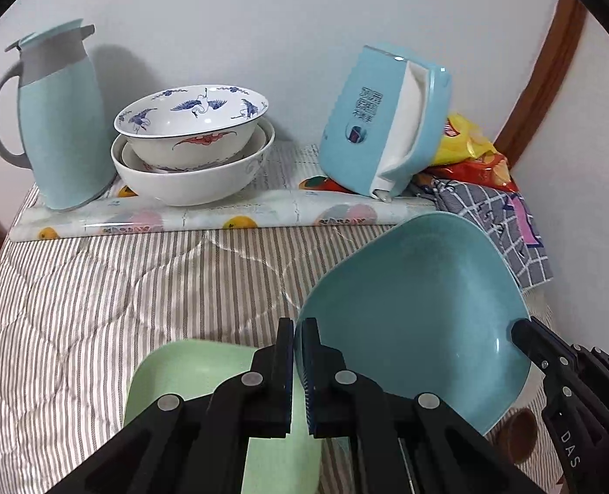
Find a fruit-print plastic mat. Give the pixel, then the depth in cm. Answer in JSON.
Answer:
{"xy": [213, 217], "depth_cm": 26.8}

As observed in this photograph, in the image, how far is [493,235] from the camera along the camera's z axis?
0.33 metres

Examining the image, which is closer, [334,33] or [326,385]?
[326,385]

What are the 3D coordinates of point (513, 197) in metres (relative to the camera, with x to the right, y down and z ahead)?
(0.395, -0.097, 0.383)

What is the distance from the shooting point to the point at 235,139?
0.24 meters

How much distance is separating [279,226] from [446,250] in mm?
191

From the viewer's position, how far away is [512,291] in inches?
5.20

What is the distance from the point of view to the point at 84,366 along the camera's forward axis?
0.526ft

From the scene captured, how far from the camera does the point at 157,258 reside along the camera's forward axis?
0.24 meters

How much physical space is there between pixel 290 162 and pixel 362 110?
0.460 feet

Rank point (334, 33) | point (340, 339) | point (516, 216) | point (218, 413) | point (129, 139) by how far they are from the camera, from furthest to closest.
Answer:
1. point (516, 216)
2. point (334, 33)
3. point (129, 139)
4. point (340, 339)
5. point (218, 413)

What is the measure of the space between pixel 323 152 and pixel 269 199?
0.12m

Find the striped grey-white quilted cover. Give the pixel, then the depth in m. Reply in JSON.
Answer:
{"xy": [95, 299], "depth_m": 0.200}

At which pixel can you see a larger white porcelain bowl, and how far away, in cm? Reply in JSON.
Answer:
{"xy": [195, 178], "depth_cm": 21.9}

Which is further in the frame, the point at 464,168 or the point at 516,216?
the point at 464,168

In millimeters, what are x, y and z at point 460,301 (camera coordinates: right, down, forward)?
(103, 35, 153)

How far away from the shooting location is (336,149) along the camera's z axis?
334 millimetres

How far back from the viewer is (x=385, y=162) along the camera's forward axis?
0.997ft

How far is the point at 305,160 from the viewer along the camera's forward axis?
0.40 metres

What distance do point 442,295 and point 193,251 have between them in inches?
9.05
